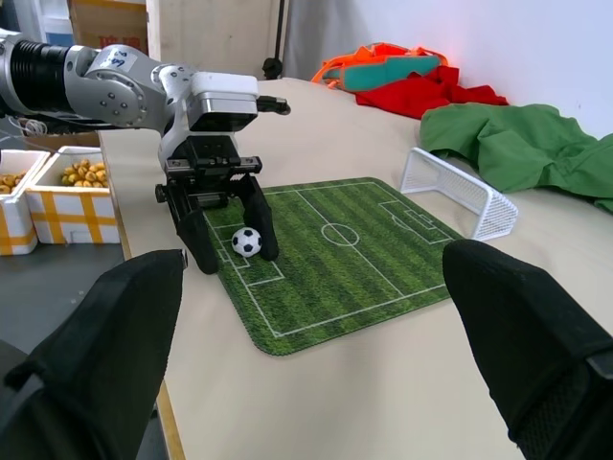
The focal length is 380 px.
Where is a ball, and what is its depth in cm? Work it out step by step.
Pixel: (245, 241)
Edges: (246, 227), (246, 257)
Apparent span = 257 - 227 = 30 px
Actual span ≈ 2.3 cm
Distance from the camera = focal length × actual span / apparent span = 380 × 2.3 / 30 = 29.1 cm
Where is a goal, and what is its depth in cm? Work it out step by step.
Pixel: (459, 191)
Edges: (406, 162), (509, 232)
Apparent span = √((509 - 406)² + (232 - 162)²) = 125 px
Actual span ≈ 13.0 cm
Distance from the camera = focal length × actual span / apparent span = 380 × 13.0 / 125 = 39.5 cm
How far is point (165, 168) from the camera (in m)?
0.290
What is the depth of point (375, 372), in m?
0.221
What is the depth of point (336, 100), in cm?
81.4
